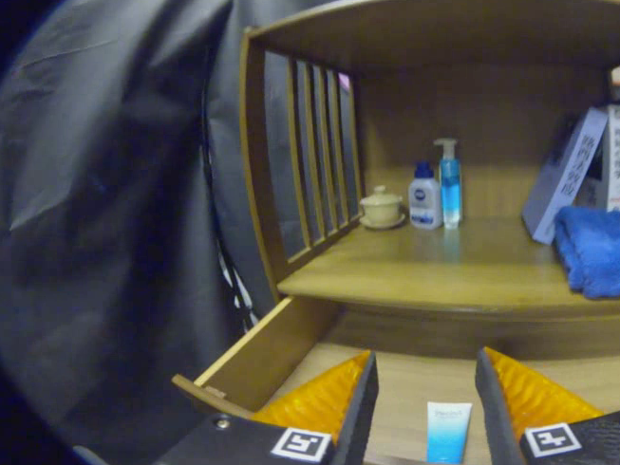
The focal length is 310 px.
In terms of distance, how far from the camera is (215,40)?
2.257 feet

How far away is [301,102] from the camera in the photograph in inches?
18.85

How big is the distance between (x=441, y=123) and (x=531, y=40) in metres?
0.28

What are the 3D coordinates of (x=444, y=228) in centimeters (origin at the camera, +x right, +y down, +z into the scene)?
(24.6, -1.0, 53.2)

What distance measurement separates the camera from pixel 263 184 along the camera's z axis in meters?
0.39

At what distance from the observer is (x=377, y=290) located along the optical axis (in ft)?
1.14

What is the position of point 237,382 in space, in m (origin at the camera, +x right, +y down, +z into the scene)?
(-0.093, 0.177, 0.293)

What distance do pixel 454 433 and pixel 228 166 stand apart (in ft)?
2.52

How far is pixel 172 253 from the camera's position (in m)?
0.76

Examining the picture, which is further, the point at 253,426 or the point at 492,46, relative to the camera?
the point at 492,46

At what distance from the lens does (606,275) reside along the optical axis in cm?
19.3

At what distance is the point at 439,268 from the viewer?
1.221 feet

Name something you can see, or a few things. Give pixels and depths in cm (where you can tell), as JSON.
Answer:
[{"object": "blue pump bottle", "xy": [450, 182], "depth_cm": 50.5}, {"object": "small light-blue tube", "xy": [448, 432]}, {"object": "countertop", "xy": [460, 271], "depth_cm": 35.0}, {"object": "small lidded cup", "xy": [383, 207], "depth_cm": 56.2}]

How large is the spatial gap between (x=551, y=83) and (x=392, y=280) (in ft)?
1.73

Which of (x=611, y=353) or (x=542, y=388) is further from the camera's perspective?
(x=611, y=353)

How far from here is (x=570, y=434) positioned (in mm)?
42

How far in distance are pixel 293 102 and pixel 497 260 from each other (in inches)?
15.51

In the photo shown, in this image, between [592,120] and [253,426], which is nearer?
[253,426]
